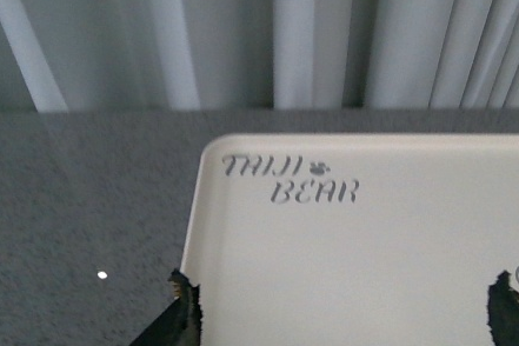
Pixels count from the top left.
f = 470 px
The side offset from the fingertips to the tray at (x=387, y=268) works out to 7.2 cm right.
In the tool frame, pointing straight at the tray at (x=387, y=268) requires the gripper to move down.
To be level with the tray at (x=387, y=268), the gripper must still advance 24.3 cm.
